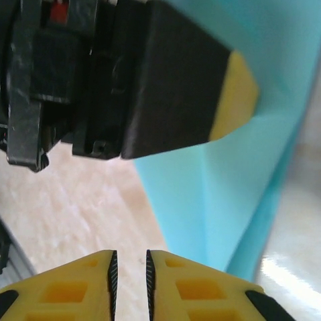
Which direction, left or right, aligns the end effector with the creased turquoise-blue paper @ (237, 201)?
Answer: I'd say right.
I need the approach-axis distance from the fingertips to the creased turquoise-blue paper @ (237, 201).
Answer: Around 50 mm forward.
